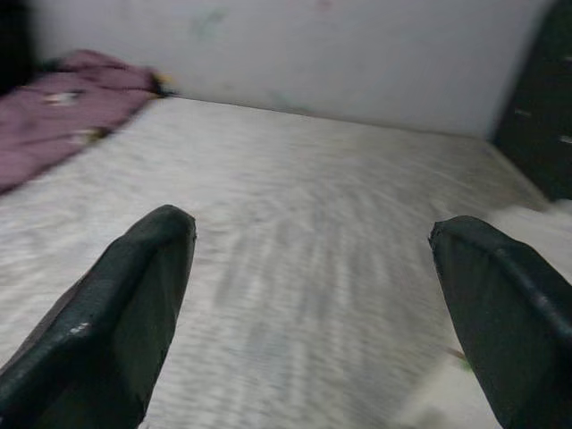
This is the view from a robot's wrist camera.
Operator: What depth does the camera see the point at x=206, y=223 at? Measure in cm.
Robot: 75.3 centimetres or so.
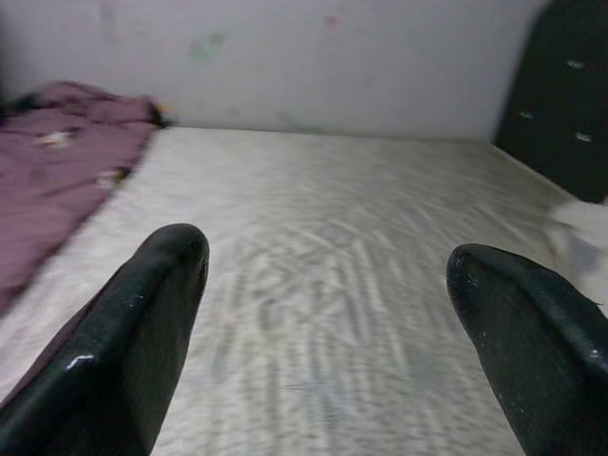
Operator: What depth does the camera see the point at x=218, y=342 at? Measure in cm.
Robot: 56.1 centimetres or so.
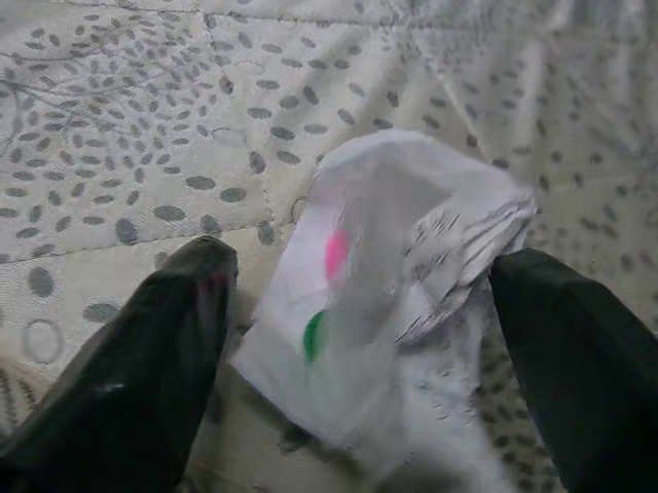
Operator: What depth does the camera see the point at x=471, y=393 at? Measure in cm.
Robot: 10.0 centimetres or so.
